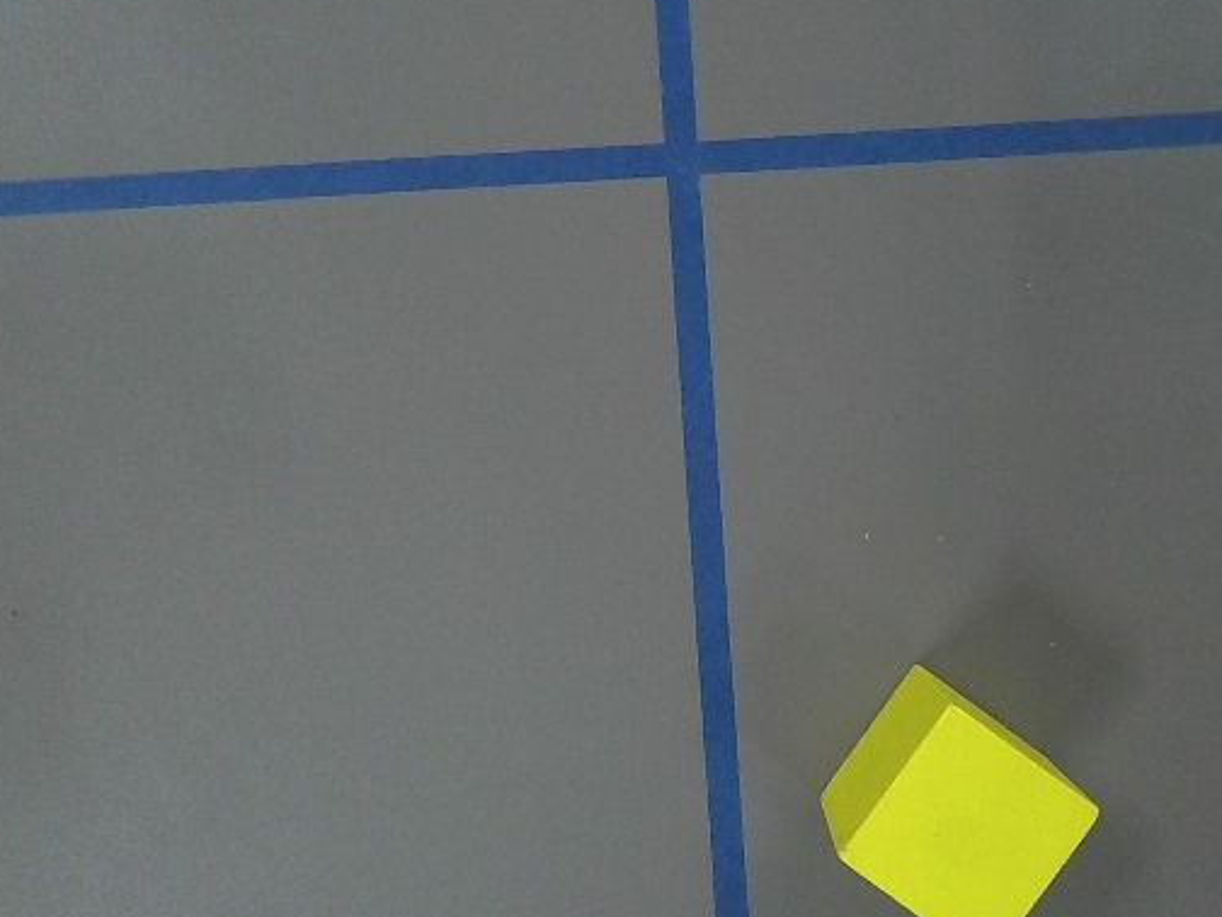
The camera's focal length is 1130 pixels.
> How far does the camera sit from the yellow block? Reply in plain English.
I'd estimate 28.9 centimetres.
> To pick up the yellow block, how wide is it across? Reply in plain English.
It's about 6.5 centimetres across.
